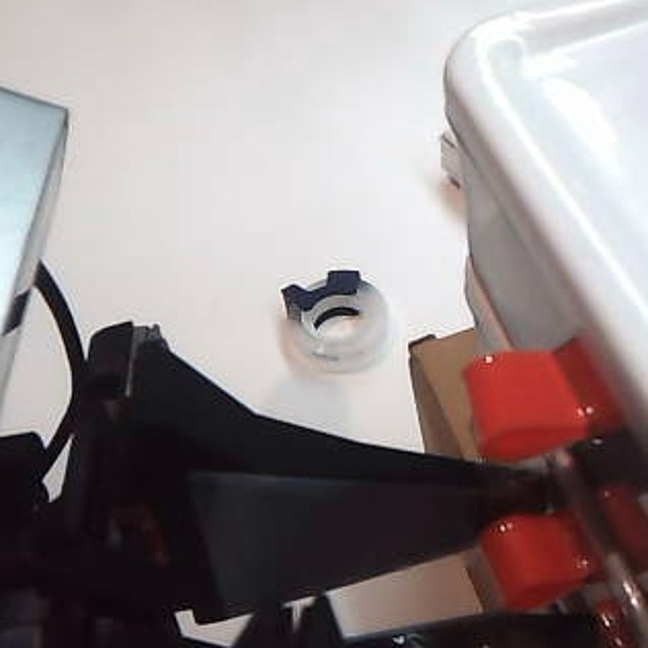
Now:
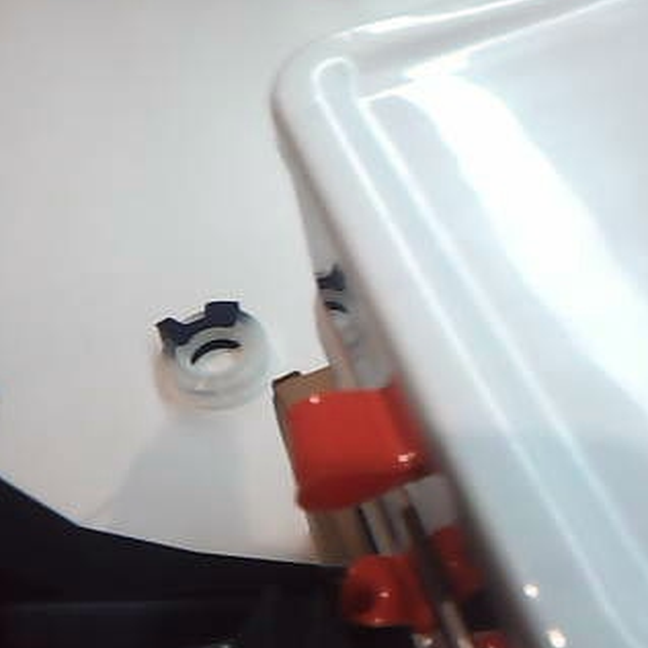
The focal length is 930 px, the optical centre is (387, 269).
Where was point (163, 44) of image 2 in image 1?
[276, 20]
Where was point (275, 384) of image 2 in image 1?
[411, 347]
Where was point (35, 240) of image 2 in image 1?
[161, 208]
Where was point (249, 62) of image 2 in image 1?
[360, 38]
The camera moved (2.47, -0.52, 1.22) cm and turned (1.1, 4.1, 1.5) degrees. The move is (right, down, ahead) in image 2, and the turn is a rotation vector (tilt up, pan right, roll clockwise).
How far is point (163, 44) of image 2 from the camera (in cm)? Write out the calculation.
Match in image 1: (276, 20)
Lens distortion: small
Corrected for the turn = (276, 20) rotated by (-1.1, -4.1, -1.5) degrees = (202, 40)
Shift in x = 202 - 163 = 39 px
Pixels from centre = 202 - 387 = -185 px
Depth = (focal length · move right - pixels from centre · move ahead) / shift = (930 · 2.47 - (-185) · 1.22) / 39 = (2297.1 - (-225.7)) / 39 = 2522.8 / 39 = 64.7 cm
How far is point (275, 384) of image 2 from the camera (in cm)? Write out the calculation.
Match in image 1: (411, 347)
Lens distortion: small
Corrected for the turn = (411, 347) rotated by (-1.1, -4.1, -1.5) degrees = (347, 365)
Shift in x = 347 - 275 = 72 px
Pixels from centre = 347 - 387 = -40 px
Depth = (focal length · move right - pixels from centre · move ahead) / shift = (930 · 2.47 - (-40) · 1.22) / 72 = (2297.1 - (-48.8)) / 72 = 2345.9 / 72 = 32.6 cm
